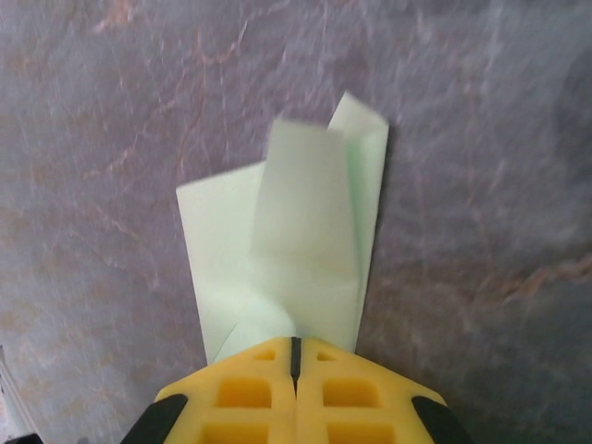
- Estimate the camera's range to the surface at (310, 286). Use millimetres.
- 86 millimetres or so.
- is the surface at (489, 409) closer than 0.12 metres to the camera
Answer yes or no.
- Yes
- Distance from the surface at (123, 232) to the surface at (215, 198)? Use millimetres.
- The distance is about 73 millimetres.
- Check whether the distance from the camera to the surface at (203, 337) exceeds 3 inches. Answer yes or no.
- Yes
